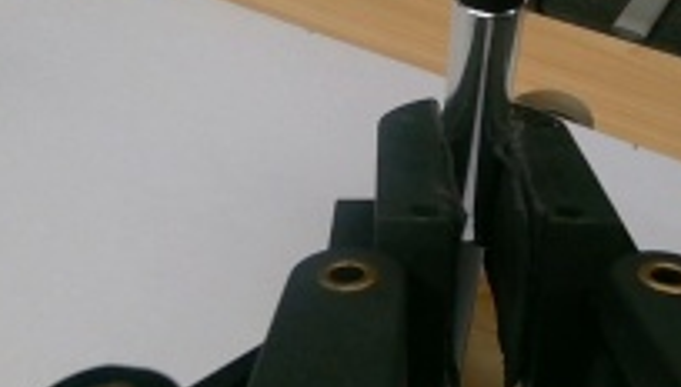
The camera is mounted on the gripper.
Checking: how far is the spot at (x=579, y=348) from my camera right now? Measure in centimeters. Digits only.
7.9
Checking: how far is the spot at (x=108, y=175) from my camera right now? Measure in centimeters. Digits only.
38.3
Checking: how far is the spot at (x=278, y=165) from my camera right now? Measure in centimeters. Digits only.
37.3
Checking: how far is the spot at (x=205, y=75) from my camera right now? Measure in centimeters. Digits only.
42.4
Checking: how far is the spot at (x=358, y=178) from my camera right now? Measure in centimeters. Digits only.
36.2
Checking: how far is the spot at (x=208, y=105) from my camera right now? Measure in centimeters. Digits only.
40.7
